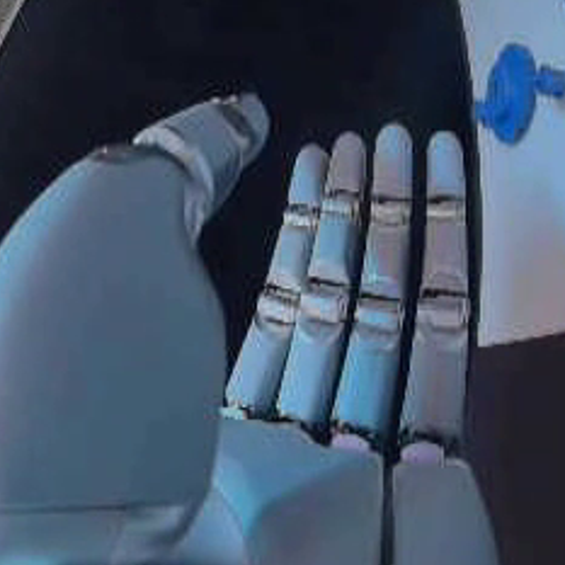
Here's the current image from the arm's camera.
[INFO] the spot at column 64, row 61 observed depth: 0.81m
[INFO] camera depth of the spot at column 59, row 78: 0.79m
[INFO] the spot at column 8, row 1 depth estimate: 0.87m
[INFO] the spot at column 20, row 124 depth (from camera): 0.78m
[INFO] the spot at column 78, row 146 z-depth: 0.74m
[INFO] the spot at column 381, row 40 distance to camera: 0.70m
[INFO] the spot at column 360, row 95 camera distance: 0.69m
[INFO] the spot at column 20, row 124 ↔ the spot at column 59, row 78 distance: 0.19m
